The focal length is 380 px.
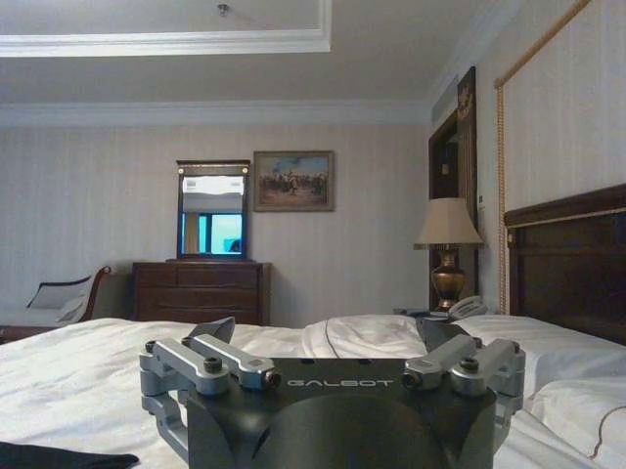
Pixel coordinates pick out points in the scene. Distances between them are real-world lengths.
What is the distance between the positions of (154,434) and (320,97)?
3.473m

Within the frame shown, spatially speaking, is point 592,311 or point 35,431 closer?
point 35,431

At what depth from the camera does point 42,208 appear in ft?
12.736

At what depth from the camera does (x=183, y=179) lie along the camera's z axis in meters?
3.814

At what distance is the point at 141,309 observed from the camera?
3.326m

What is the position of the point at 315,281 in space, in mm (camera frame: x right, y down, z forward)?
(61, 440, 3748)

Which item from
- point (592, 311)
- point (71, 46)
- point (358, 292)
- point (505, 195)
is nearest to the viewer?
point (592, 311)

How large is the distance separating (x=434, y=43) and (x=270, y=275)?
2416 mm

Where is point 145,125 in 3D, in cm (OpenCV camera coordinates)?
(-167.4, -114.0, 389.1)

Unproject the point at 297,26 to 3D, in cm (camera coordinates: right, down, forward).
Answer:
(-8.2, -152.9, 276.6)

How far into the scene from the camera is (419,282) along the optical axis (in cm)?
370.0

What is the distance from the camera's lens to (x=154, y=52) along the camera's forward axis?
2.898m

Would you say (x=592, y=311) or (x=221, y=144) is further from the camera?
(x=221, y=144)

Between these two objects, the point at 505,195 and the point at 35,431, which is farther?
the point at 505,195

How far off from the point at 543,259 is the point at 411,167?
221.9 centimetres

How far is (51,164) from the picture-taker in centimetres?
390.7

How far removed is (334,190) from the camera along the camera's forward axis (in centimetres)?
378.2

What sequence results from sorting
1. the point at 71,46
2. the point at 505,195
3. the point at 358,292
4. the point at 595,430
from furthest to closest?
the point at 358,292
the point at 71,46
the point at 505,195
the point at 595,430

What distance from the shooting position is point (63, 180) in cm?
389.2

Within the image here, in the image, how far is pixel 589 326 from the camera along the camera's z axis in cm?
138.4

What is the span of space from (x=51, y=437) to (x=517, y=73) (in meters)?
2.398

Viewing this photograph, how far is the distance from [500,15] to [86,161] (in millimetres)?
3825

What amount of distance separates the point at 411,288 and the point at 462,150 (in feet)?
4.792
